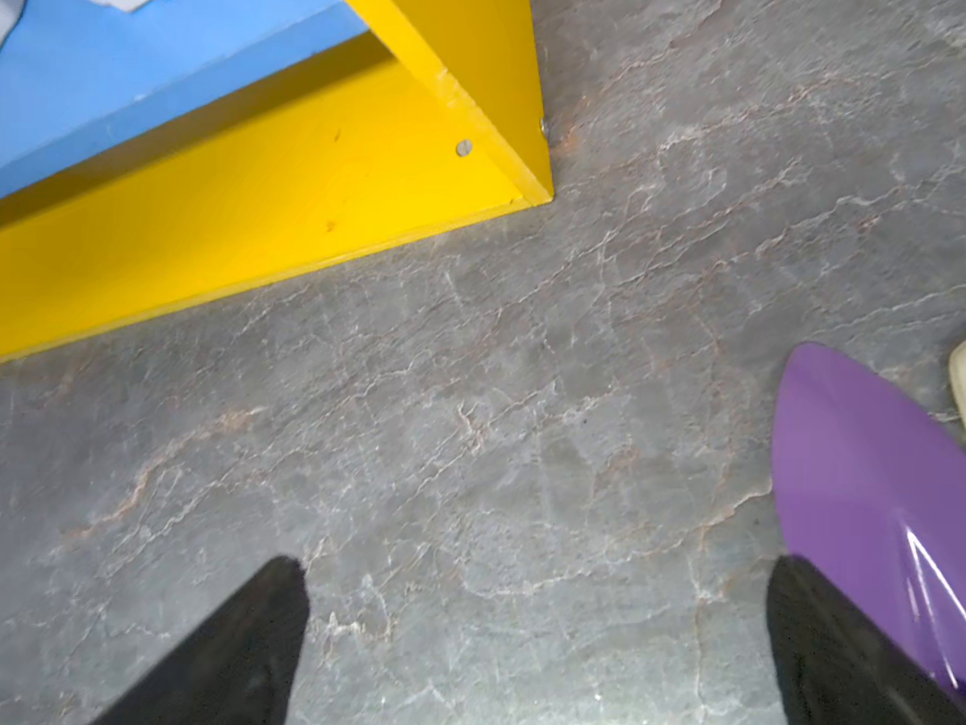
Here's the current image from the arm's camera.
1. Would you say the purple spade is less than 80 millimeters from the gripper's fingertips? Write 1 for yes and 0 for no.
0
